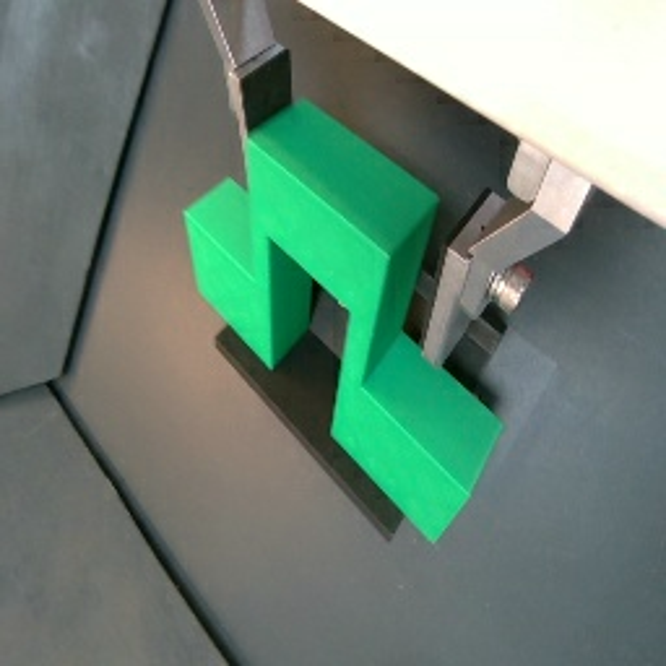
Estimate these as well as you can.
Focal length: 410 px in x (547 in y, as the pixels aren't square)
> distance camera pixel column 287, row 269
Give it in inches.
7.2 inches.
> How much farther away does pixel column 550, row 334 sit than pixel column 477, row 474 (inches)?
1.3 inches.
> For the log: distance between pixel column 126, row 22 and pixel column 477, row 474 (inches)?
11.7 inches.
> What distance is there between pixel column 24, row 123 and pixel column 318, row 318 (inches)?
9.1 inches.
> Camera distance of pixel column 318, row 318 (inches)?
9.0 inches.
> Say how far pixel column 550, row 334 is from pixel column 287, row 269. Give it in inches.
4.8 inches.
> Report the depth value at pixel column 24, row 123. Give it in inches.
10.8 inches.
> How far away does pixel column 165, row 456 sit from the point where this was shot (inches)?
11.7 inches.
